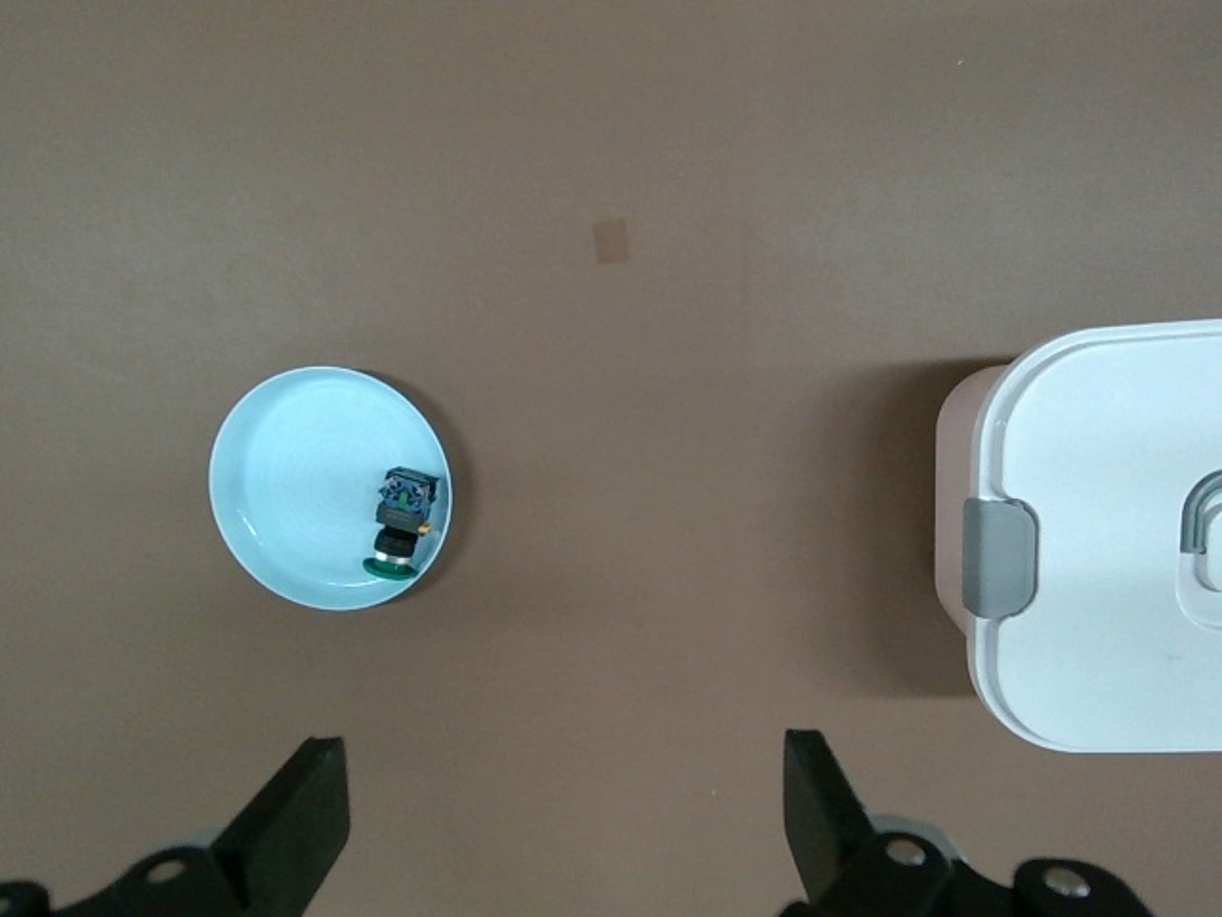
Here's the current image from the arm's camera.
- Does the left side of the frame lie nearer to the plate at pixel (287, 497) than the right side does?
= yes
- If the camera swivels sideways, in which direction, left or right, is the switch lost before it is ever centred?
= right
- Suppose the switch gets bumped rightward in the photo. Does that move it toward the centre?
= yes
